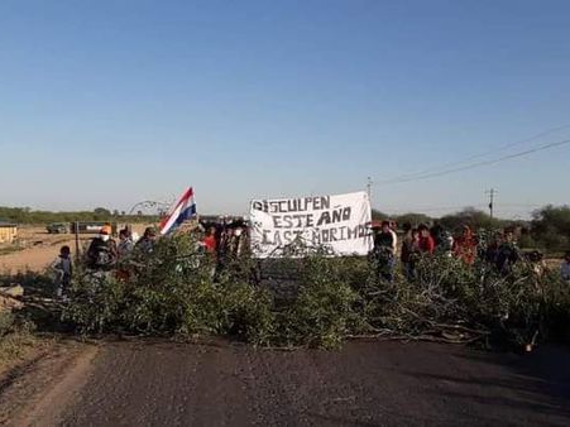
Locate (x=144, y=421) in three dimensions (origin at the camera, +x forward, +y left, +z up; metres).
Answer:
(6.99, 1.31, -1.93)

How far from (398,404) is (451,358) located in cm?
263

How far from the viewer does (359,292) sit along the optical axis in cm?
1131

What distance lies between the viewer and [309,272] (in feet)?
37.0

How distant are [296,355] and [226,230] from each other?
4.40m

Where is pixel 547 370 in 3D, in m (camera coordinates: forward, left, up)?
(9.43, -3.26, -1.96)

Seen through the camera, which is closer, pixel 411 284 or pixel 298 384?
pixel 298 384

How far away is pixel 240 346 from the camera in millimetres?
10616

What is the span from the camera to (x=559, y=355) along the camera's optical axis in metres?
10.2

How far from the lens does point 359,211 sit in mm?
15216

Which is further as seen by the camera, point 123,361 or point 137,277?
point 137,277

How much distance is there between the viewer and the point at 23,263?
149 ft

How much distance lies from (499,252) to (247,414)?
6495 mm

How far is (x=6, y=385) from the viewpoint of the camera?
8322 millimetres

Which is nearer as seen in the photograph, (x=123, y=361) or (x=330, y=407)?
(x=330, y=407)

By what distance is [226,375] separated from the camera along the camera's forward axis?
29.2ft

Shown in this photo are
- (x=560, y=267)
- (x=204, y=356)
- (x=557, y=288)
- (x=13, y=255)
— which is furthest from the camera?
(x=13, y=255)

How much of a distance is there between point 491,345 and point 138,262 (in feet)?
17.8

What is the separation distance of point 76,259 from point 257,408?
686 centimetres

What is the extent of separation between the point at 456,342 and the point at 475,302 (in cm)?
74

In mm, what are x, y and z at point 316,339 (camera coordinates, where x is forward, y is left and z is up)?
(10478, -438, -1746)

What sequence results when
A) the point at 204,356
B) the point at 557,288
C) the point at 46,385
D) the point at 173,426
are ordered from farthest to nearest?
the point at 557,288
the point at 204,356
the point at 46,385
the point at 173,426

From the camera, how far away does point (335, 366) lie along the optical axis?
9434mm
